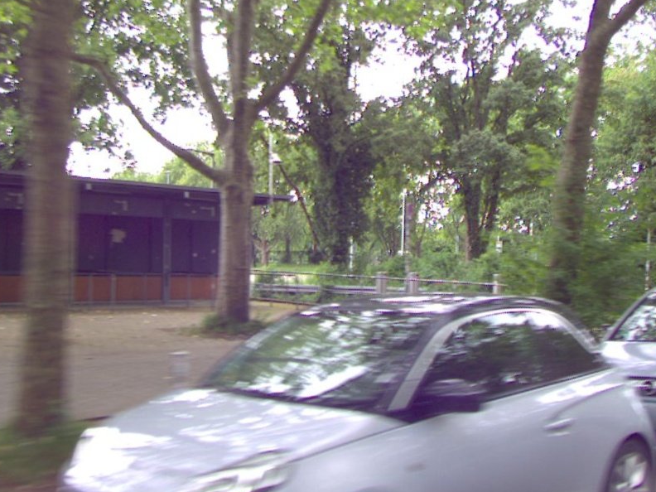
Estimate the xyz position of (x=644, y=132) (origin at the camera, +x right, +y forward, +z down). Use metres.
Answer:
(19.03, 51.96, -6.63)

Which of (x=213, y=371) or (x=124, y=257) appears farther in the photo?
(x=124, y=257)

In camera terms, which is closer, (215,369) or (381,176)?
(215,369)

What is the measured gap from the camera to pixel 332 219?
38292 millimetres

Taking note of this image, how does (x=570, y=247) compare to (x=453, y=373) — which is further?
(x=570, y=247)

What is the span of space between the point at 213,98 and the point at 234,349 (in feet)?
39.0

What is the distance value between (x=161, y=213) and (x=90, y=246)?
2.24m

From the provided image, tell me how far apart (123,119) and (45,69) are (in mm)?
32287

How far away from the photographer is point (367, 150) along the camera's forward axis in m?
39.4

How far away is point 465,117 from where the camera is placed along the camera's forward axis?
1518 inches

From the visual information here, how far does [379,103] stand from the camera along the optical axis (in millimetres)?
36422

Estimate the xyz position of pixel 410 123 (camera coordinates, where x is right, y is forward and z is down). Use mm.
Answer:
(3331, 34644, -4870)

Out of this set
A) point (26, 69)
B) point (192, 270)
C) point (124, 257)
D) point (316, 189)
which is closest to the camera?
point (26, 69)

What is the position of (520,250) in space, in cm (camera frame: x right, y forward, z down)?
(248, 1095, 6)

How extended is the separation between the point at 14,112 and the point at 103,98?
26.3 ft

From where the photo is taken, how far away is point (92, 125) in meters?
31.3

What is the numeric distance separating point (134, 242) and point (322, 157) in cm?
1536

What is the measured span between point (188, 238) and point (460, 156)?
14.7 metres

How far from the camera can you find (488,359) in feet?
16.1

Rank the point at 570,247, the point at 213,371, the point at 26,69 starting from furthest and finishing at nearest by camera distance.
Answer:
the point at 570,247, the point at 26,69, the point at 213,371

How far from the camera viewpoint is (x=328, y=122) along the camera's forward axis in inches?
1521

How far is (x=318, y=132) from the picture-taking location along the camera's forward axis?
125 ft

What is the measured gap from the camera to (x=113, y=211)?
71.4 ft
